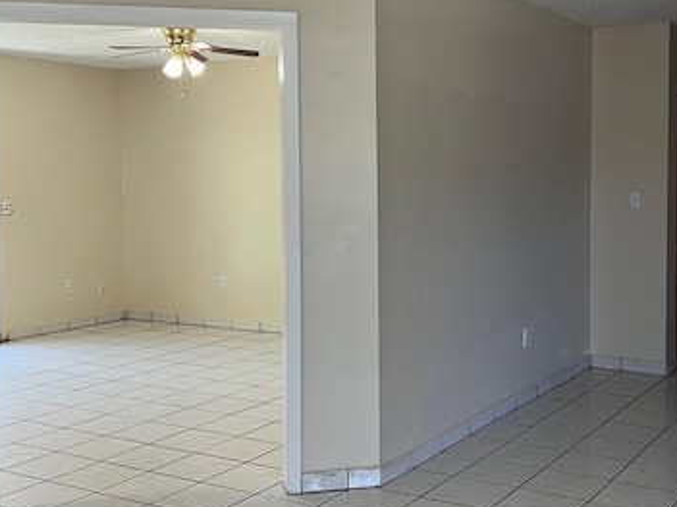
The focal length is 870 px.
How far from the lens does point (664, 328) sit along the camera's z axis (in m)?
5.63

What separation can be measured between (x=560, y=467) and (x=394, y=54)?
2.02 m

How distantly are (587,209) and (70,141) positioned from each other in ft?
14.9

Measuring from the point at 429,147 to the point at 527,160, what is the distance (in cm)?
116

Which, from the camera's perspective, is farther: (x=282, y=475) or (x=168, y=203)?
(x=168, y=203)

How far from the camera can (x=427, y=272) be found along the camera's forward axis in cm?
410

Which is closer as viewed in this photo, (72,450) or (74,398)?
(72,450)

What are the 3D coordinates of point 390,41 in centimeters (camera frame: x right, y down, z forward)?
(23, -93, 372)

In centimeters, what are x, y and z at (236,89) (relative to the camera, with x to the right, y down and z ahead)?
(-90, -144, 760)

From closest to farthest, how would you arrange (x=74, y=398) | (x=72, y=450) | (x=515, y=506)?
(x=515, y=506) → (x=72, y=450) → (x=74, y=398)

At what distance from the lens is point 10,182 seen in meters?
7.28

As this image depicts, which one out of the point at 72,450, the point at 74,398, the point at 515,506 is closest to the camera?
the point at 515,506

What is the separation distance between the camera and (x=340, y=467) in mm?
3772

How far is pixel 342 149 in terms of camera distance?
365cm

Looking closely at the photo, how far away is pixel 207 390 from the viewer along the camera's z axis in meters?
5.61

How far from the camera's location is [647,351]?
5713 millimetres

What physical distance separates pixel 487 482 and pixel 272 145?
4.30 metres

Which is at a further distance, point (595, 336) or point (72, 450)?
point (595, 336)

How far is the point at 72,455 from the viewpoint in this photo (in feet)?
14.2

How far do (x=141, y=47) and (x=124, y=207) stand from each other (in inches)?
84.2

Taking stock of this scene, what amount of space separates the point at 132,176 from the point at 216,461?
182 inches

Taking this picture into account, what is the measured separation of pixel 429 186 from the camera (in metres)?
4.08

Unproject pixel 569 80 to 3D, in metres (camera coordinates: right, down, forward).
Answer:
(1.49, -1.12, 5.47)
